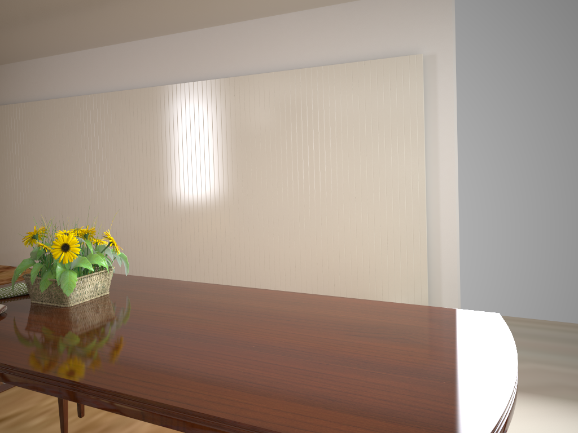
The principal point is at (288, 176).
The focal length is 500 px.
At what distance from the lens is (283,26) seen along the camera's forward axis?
433 cm

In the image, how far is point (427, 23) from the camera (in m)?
3.78

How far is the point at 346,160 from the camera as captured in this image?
13.3ft

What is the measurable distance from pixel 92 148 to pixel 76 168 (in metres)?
0.34

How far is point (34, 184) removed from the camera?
5.79m

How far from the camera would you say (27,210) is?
587 centimetres

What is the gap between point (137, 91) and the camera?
16.5ft

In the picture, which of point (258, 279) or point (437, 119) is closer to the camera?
point (437, 119)

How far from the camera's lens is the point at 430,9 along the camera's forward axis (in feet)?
12.3

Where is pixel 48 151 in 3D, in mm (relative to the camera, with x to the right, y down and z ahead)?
(-2723, -280, 5657)

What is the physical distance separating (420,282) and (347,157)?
1.13 m

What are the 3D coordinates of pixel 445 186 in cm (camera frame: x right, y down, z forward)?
(118, 7, 377)

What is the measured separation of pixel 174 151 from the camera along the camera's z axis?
191 inches

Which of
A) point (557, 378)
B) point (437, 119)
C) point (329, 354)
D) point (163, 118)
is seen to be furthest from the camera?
point (163, 118)

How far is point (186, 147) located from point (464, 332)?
12.9 ft

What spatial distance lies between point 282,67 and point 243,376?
365 cm

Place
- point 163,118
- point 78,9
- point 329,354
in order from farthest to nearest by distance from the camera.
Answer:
point 163,118 → point 78,9 → point 329,354

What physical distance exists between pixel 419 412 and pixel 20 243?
6.19 m

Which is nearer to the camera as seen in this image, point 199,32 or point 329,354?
point 329,354

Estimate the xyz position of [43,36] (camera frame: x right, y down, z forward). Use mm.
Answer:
(-2375, -1357, 4821)

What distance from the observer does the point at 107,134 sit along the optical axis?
5.23 metres

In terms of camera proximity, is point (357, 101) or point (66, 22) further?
point (66, 22)

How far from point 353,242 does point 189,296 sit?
2632 millimetres
